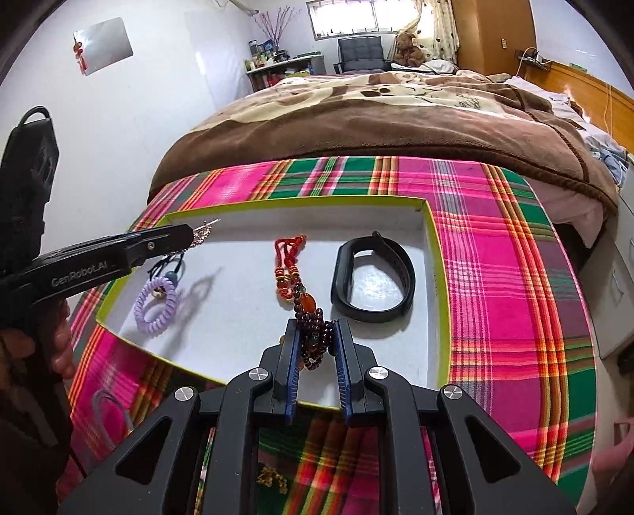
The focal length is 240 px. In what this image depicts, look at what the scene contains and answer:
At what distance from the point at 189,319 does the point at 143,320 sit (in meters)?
0.06

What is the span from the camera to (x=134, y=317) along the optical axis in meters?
0.19

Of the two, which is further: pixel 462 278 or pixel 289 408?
pixel 462 278

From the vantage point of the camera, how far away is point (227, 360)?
0.15 meters

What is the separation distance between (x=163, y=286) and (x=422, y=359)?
0.23 meters

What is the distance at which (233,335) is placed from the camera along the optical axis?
0.16 meters

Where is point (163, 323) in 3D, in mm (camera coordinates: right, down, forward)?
(-130, 49, 177)

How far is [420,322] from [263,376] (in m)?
0.11

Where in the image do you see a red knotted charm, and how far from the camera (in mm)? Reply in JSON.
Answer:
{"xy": [289, 266], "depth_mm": 182}

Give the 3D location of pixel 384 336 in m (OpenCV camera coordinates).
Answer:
(0.043, 0.043, 0.142)

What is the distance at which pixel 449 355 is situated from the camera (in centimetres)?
9.6

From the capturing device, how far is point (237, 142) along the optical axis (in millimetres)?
630

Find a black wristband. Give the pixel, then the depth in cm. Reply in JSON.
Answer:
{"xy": [373, 277], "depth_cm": 17.2}

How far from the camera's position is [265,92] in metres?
0.97

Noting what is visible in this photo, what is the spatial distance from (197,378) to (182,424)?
0.373 feet

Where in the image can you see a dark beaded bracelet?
(313, 337)

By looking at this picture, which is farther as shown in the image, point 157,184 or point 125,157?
point 125,157

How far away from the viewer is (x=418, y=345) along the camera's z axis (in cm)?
13.3

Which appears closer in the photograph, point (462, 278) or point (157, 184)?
point (462, 278)

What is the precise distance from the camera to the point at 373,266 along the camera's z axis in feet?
0.58
